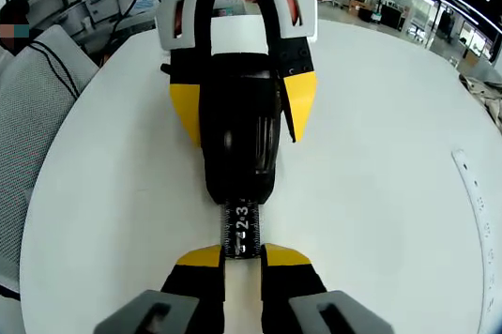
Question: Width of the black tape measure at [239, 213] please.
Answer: 23 millimetres

